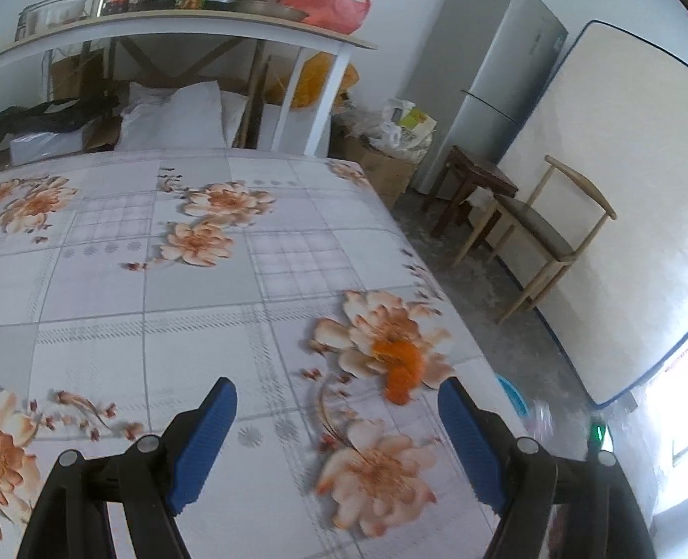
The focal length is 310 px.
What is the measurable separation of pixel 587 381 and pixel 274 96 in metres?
2.17

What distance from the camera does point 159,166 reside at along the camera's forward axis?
1.184 feet

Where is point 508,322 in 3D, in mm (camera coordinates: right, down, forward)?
(747, 183, 1250)

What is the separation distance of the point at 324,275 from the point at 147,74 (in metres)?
1.63

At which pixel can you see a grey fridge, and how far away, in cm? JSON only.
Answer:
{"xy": [484, 74], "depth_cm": 131.5}

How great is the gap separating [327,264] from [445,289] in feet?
3.36

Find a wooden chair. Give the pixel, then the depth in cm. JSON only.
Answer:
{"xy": [538, 234], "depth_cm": 102.4}

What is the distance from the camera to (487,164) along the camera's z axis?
145.9cm

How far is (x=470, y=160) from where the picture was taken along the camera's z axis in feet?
4.36

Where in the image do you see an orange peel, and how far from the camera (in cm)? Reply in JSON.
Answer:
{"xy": [401, 364], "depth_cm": 23.5}

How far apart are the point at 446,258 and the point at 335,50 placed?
42.54 inches

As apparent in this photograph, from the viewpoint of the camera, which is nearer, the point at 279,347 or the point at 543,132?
the point at 279,347

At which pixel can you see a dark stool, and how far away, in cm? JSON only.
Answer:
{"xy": [479, 179], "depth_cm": 130.9}

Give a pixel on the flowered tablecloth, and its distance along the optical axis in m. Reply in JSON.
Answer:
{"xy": [144, 279], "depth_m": 0.225}

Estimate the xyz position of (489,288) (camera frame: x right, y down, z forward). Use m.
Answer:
(0.710, 0.035, 1.391)

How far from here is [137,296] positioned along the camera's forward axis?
211 mm

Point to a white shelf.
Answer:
(159, 29)

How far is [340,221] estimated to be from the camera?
38.5 cm

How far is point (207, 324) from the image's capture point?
21.8 cm

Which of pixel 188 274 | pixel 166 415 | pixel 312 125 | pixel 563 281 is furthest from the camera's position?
pixel 563 281

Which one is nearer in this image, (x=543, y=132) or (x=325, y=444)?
(x=325, y=444)

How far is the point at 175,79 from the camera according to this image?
1154mm

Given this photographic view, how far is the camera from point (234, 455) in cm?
15.5
